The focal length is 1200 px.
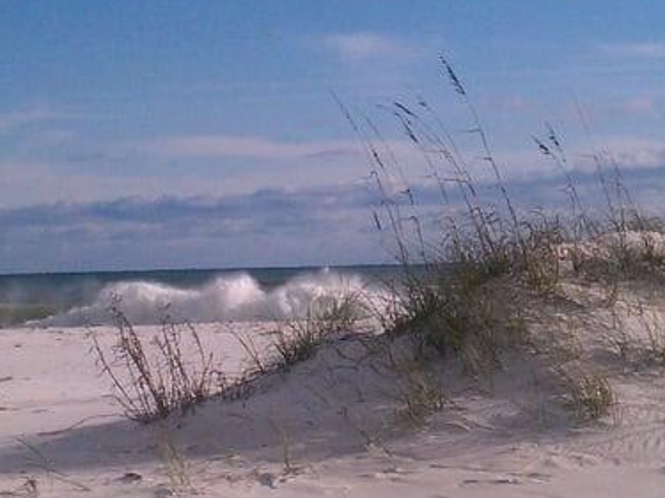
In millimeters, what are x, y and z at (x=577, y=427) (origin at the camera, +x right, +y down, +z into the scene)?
(1236, 905, 6031)

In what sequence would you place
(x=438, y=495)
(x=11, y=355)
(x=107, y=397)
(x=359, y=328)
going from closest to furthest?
(x=438, y=495) → (x=359, y=328) → (x=107, y=397) → (x=11, y=355)

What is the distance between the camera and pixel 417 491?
549 cm

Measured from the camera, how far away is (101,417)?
7.96 meters

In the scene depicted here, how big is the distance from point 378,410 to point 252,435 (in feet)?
2.35

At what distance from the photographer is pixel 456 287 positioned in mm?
7104

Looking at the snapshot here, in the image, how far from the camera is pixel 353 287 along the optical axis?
8457 millimetres

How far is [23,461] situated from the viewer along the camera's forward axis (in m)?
6.81

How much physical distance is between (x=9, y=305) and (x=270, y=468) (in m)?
27.5

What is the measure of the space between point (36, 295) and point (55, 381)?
28.0 meters

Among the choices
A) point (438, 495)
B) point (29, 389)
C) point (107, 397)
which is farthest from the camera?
point (29, 389)

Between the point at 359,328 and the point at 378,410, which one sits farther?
the point at 359,328

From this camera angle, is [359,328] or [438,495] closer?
[438,495]

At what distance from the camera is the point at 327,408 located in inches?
267

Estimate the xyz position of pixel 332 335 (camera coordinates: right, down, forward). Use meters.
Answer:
(0.00, 0.56, 7.79)

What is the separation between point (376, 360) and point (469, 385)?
0.70m

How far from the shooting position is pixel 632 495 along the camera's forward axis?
5.23 metres

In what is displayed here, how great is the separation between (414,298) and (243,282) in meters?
20.8

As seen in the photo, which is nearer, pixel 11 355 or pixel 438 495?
pixel 438 495

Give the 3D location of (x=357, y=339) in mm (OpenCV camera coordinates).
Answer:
(155, 564, 7483)

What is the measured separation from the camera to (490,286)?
7119mm

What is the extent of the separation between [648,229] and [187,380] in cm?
321

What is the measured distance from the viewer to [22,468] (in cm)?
660
